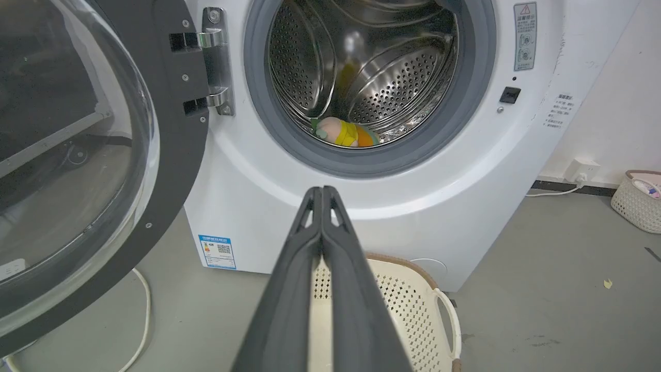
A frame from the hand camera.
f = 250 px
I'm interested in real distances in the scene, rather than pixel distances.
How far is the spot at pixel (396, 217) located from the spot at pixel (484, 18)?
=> 32.2 cm
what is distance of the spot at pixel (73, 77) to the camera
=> 21.2 cm
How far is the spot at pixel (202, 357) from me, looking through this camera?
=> 47.0 cm
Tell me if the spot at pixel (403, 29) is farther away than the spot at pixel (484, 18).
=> yes
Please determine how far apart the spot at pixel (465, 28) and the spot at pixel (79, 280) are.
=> 49.7 cm
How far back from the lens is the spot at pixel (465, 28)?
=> 31.9 cm
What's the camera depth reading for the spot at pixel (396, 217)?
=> 46.4 cm
